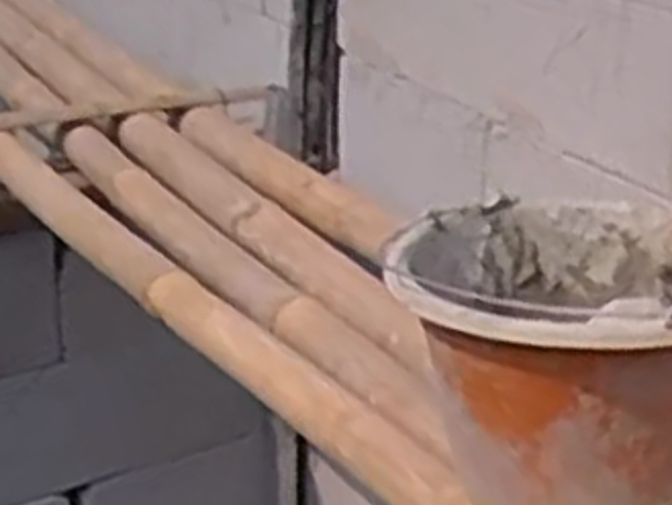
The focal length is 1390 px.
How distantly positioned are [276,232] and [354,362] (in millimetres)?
356

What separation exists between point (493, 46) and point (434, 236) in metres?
0.610

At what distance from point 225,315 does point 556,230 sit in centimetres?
38.4

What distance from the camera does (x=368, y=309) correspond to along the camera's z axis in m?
1.351

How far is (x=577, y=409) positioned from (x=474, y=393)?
0.078 metres

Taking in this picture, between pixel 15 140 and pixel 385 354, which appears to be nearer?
pixel 385 354

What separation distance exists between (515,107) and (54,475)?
0.926m

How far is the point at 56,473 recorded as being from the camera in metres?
2.065

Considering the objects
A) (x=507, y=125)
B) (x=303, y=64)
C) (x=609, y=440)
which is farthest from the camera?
(x=303, y=64)

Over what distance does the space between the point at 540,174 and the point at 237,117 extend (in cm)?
67.4

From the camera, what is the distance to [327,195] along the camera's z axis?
1724mm

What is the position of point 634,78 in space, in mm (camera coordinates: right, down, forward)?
(303, -176, 1407)

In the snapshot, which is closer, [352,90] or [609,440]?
[609,440]

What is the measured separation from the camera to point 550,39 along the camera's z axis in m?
1.518

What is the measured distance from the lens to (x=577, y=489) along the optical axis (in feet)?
3.028

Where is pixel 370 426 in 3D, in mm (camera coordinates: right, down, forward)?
(27, 134, 1081)

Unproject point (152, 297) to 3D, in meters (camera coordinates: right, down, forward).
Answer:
(-0.187, 0.046, 1.412)

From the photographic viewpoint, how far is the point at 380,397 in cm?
117.1

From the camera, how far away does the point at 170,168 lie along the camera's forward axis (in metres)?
1.802

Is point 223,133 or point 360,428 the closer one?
point 360,428

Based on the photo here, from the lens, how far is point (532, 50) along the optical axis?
154.3 centimetres

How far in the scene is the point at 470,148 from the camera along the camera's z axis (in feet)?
5.713

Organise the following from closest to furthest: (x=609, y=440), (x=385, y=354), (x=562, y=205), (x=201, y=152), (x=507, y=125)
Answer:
(x=609, y=440) < (x=562, y=205) < (x=385, y=354) < (x=507, y=125) < (x=201, y=152)
